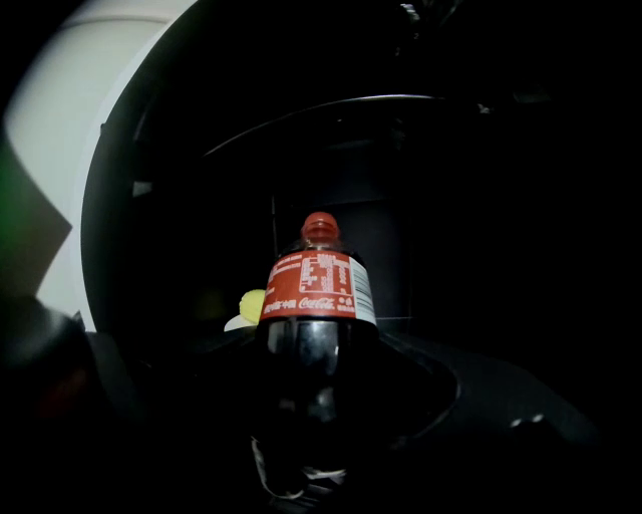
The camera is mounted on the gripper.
<question>Tell me the distance between the point at (379, 260) and the upright cola bottle seen at (316, 291). A rough figure will do.</question>
<answer>Around 203 millimetres, point to point.</answer>
<question>Depth-wise, which is further back, the point at (293, 315) or the point at (383, 296)?</question>
<answer>That's the point at (383, 296).</answer>
<question>distance from camera to the upright cola bottle seen at (316, 291)? A rough figure will do.</question>
<answer>Somewhere near 89 millimetres.</answer>
<question>The point at (302, 335) is how far from the camera? A rough figure will do.</question>
<answer>Roughly 77 millimetres.</answer>
<question>The point at (313, 272) or the point at (391, 301): which one is farther away from the camera?</question>
<answer>The point at (391, 301), by depth.</answer>
